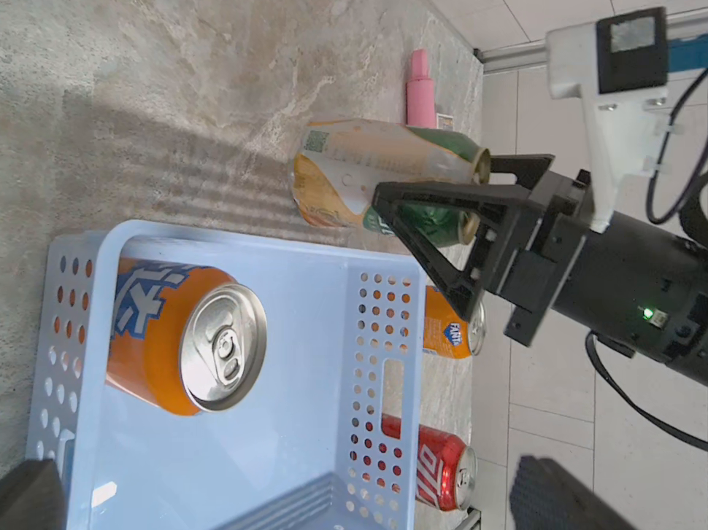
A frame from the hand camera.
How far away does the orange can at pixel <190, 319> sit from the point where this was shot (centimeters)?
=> Its depth is about 20.8 cm.
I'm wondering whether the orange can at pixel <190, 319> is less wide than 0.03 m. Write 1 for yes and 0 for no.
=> 0
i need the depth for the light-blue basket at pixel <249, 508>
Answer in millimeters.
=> Roughly 394 mm.
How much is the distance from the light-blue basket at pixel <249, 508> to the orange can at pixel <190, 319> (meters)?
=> I'd say 0.263 m.
